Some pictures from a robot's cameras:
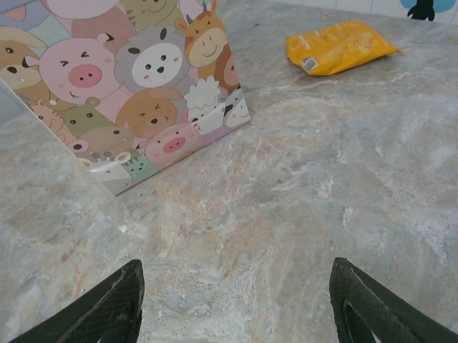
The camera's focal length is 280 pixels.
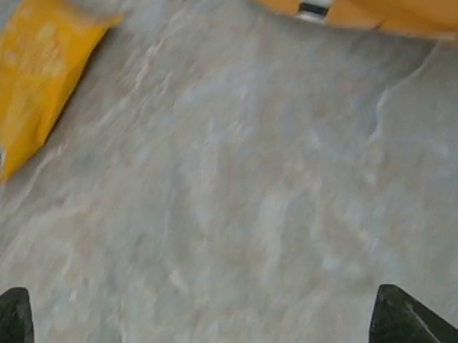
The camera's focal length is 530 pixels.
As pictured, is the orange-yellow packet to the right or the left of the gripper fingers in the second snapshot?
Left.
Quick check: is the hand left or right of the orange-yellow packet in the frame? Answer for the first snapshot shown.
Left.
